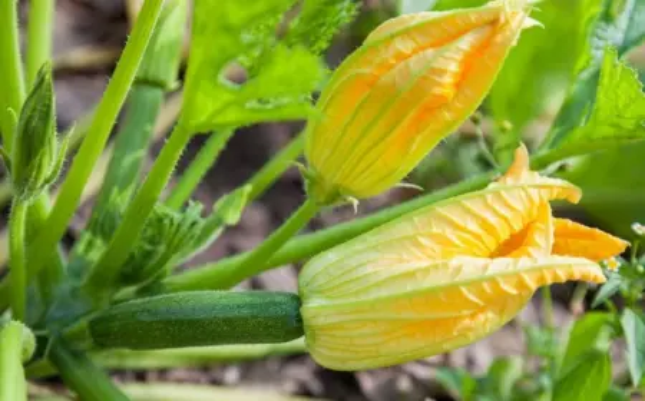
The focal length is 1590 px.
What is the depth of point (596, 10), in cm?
68.2
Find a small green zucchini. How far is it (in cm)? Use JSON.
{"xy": [198, 320], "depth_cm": 62.1}
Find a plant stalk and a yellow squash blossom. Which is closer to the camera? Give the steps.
Plant stalk: at (327, 235), depth ≈ 68.3 cm
Yellow squash blossom: at (446, 272), depth ≈ 56.5 cm
Depths: 56.5 < 68.3
Answer: yellow squash blossom
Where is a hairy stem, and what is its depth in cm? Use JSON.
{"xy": [136, 215], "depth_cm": 63.3}
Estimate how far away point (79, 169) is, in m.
0.626
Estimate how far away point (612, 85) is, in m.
0.608
